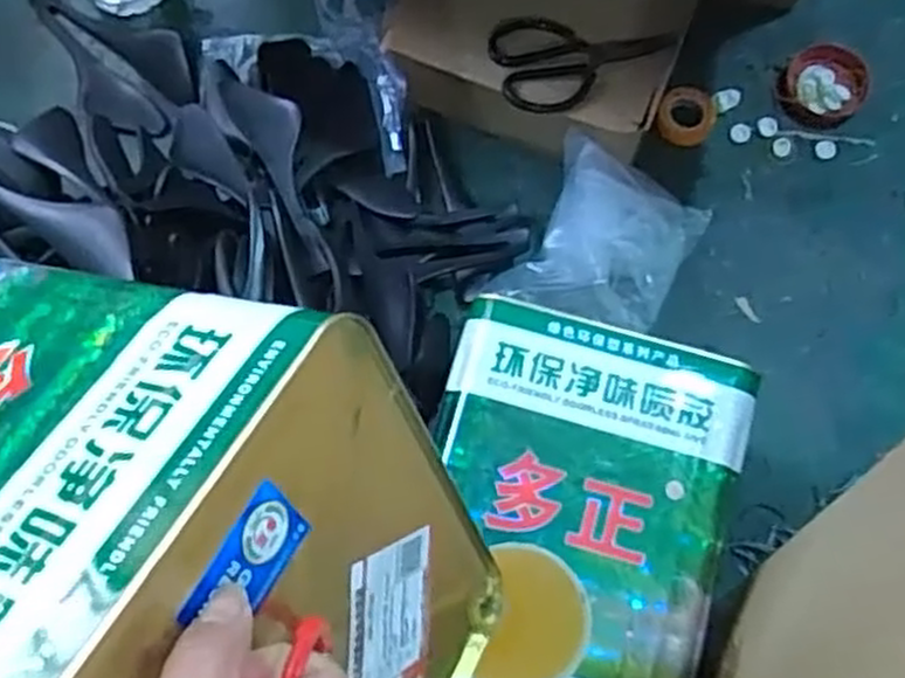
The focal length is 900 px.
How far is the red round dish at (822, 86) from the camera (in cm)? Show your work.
Edges: (776, 85), (869, 85)
Physical size ≈ 10.3 cm
Size in pixels = 869 - 776 = 93 px
Distance from the camera = focal length × physical size / size in pixels = 900 × 10.3 / 93 = 99.7 cm
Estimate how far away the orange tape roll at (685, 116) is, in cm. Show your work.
Edges: (655, 116), (716, 116)
Physical size ≈ 6.7 cm
Size in pixels = 716 - 655 = 61 px
Distance from the camera = focal length × physical size / size in pixels = 900 × 6.7 / 61 = 98.9 cm
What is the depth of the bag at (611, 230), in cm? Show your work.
Edges: (573, 128), (483, 292)
Physical size ≈ 19.0 cm
Size in pixels = √((573 - 483)² + (292 - 128)²) = 187 px
Distance from the camera = focal length × physical size / size in pixels = 900 × 19.0 / 187 = 91.4 cm
